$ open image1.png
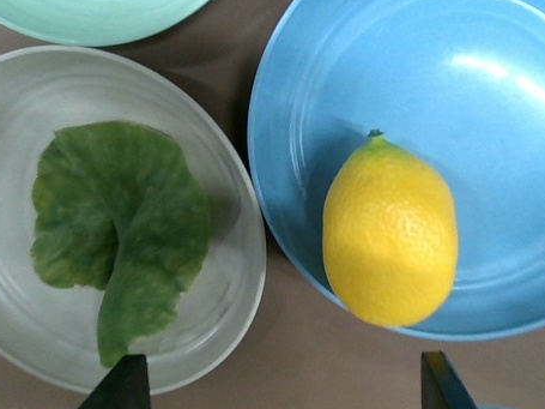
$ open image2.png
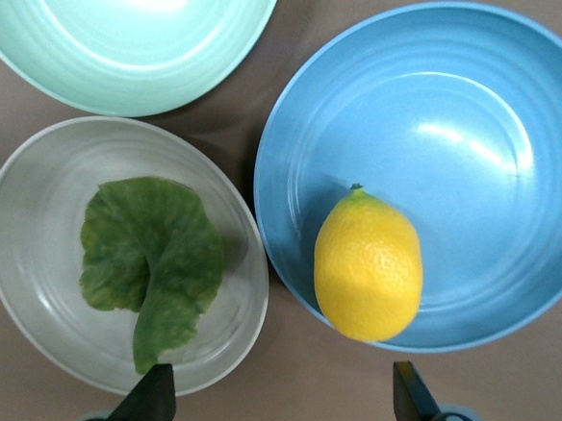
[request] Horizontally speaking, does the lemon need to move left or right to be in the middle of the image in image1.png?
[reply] Left
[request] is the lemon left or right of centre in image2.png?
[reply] Right
